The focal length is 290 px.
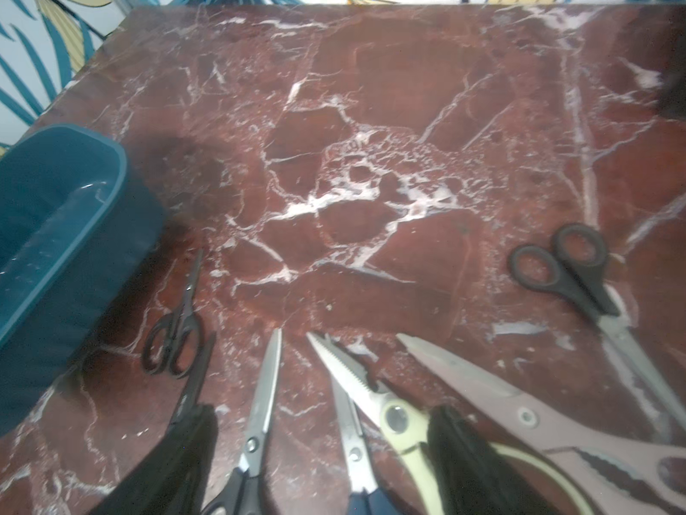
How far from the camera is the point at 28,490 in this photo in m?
0.23

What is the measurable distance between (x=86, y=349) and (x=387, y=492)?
0.30 metres

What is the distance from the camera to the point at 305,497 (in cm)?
20.2

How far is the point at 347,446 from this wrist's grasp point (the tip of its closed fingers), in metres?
0.13

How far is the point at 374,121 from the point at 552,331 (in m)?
0.24

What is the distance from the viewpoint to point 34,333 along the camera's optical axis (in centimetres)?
18.5

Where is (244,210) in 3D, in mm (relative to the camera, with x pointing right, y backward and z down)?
(-107, -302, -47)

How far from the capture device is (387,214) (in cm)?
27.2

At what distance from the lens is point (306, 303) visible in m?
0.25

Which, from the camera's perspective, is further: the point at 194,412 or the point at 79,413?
the point at 79,413

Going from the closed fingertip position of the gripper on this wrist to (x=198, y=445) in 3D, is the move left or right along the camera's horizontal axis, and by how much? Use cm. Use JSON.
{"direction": "left", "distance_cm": 3.5}

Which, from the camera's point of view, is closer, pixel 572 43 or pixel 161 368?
pixel 161 368

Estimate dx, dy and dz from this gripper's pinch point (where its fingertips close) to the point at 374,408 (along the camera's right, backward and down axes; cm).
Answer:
(2.9, -11.2, 4.9)

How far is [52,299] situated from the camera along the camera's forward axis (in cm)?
18.8

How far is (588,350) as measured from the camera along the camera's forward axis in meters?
0.21

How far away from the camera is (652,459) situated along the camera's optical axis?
17.8cm

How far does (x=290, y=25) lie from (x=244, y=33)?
0.253 ft

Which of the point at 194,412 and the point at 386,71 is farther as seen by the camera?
the point at 386,71

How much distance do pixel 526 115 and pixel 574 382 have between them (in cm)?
21.8

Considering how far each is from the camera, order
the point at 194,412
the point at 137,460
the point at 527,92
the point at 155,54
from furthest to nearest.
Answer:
the point at 155,54, the point at 527,92, the point at 137,460, the point at 194,412

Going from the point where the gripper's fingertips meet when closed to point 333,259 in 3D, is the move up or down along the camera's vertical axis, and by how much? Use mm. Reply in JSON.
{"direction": "up", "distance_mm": 48}

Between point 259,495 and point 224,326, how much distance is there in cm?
12.3

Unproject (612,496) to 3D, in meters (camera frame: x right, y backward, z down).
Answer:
(0.147, -0.174, 0.123)

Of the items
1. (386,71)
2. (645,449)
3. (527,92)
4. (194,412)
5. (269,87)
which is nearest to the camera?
(194,412)

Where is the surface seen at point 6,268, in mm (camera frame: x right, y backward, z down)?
(-360, -280, 11)

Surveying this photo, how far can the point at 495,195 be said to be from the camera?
0.26 metres

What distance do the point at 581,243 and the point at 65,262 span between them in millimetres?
376
